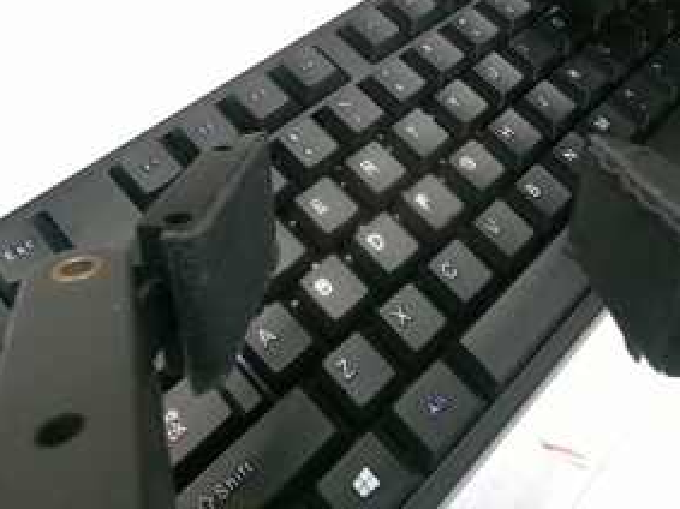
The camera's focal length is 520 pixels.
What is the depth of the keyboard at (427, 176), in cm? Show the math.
True span ≈ 13.1 cm
Edges: (333, 20), (546, 373)
Apparent span = √((546 - 333)² + (373 - 20)²) = 412 px
Depth = focal length × true span / apparent span = 520 × 13.1 / 412 = 16.5 cm
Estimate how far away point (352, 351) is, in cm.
12.8
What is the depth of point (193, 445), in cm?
11.4
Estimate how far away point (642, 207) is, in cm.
8.7
